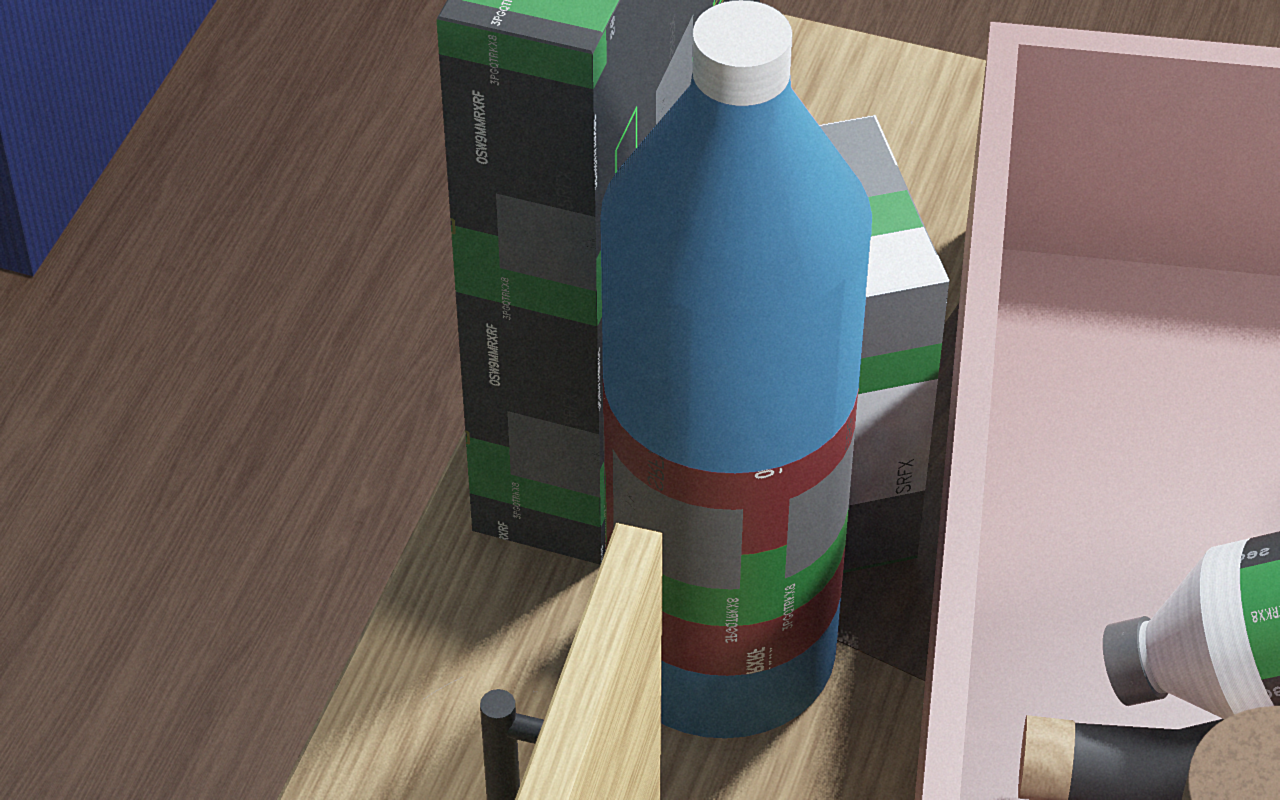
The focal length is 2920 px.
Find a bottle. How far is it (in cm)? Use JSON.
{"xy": [736, 376], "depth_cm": 93.8}
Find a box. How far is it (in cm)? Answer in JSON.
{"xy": [539, 237], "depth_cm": 101.6}
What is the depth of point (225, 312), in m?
2.227
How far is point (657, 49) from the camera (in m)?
1.027
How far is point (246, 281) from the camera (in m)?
2.249
